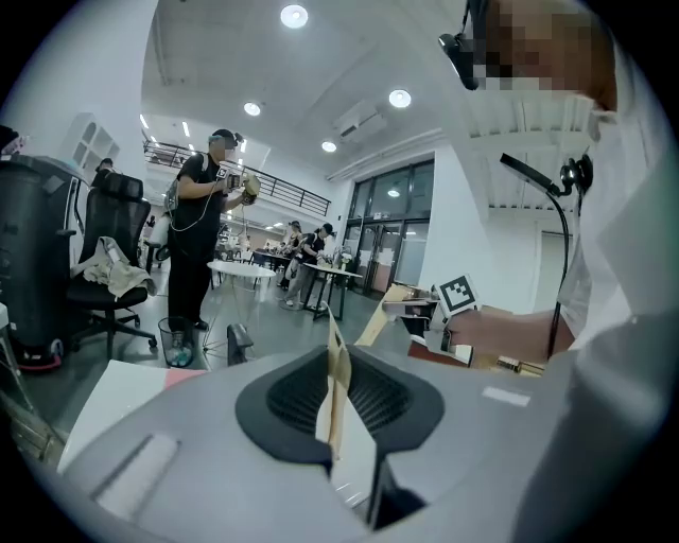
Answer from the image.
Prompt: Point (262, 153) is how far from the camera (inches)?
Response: 213.0 inches from the camera.

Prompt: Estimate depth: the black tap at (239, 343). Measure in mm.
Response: The black tap at (239, 343) sits about 252 millimeters away.

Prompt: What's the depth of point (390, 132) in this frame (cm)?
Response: Looks like 411.7 centimeters.

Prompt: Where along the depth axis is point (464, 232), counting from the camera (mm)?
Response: 2858 millimeters or so.

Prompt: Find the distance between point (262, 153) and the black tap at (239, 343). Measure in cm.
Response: Estimated: 767.3 centimeters.

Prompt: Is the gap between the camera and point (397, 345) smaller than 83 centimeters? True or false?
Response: False.

